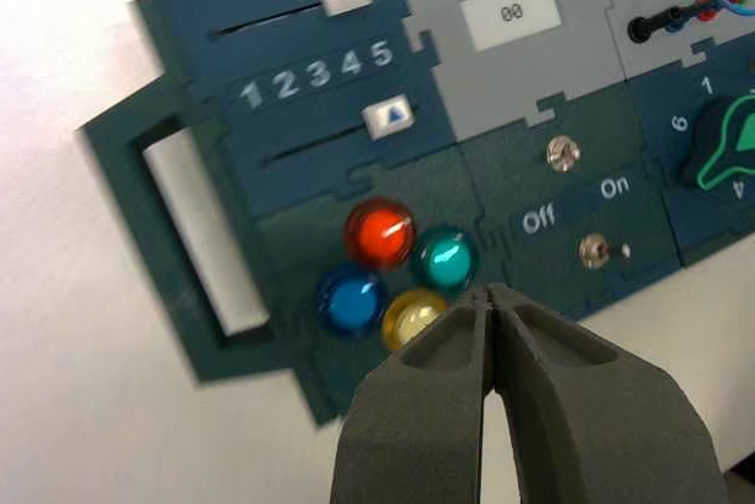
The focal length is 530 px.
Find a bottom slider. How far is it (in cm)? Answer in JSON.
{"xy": [390, 116], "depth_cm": 23.3}
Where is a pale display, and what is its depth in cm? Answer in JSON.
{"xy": [512, 15], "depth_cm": 26.0}
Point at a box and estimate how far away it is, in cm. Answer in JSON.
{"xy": [547, 104], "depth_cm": 26.7}
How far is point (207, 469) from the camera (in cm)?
31.0
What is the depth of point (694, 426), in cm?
7.1
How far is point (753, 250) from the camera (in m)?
0.420
